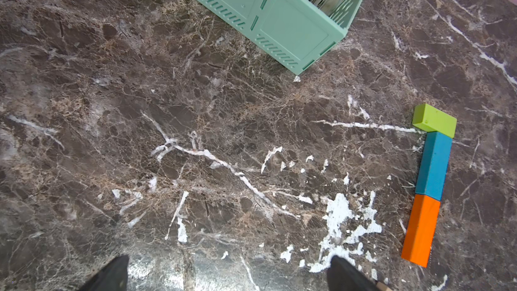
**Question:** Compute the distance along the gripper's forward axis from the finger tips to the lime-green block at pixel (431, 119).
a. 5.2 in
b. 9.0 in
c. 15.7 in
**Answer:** b.

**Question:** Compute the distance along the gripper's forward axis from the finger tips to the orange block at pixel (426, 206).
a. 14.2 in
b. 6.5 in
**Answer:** b.

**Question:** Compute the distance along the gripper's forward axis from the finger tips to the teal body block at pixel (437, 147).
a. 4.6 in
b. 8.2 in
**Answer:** b.

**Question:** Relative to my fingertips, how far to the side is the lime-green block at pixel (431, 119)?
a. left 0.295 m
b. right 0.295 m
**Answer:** b.

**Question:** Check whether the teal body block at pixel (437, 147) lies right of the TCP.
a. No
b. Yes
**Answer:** b.

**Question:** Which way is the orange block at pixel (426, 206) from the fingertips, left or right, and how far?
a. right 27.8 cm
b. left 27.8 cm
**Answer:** a.

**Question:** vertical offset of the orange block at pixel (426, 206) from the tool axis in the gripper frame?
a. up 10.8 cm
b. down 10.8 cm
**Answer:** b.

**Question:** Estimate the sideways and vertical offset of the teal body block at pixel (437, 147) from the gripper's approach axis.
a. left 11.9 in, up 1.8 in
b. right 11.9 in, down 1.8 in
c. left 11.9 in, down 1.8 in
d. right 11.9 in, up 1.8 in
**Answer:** b.

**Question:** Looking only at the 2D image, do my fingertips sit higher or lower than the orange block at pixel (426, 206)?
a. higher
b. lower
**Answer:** b.

